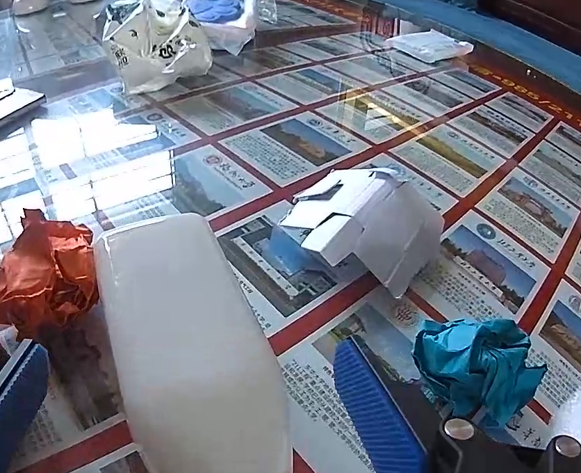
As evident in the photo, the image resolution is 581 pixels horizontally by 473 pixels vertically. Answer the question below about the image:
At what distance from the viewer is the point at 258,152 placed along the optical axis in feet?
0.99

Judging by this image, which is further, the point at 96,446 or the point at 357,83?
the point at 357,83

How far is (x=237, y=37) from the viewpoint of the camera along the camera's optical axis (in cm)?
43.4

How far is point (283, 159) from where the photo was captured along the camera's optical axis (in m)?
0.30

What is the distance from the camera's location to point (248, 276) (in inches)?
8.41

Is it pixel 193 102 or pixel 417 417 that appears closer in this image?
pixel 417 417

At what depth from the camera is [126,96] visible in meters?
0.36

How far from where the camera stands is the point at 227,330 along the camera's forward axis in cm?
12.7

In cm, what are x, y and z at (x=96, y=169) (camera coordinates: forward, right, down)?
(27.0, -13.2, -4.7)

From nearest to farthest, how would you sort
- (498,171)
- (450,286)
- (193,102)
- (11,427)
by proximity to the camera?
(11,427), (450,286), (498,171), (193,102)

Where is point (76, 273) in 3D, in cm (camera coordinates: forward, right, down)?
(15.9, -8.7, 1.5)

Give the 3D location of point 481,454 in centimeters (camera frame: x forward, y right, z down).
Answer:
(7.2, 4.1, 4.2)

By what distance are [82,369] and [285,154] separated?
204 millimetres

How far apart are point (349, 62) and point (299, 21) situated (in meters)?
0.20

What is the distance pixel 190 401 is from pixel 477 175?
28.7 cm

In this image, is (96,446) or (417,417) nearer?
(417,417)

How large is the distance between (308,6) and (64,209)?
66.2 centimetres

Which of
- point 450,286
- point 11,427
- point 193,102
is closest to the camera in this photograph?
point 11,427

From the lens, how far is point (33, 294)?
0.477 feet

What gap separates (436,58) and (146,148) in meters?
0.42

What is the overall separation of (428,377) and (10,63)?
22.84 inches

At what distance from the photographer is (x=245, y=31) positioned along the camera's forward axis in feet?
1.46

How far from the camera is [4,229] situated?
0.708 feet
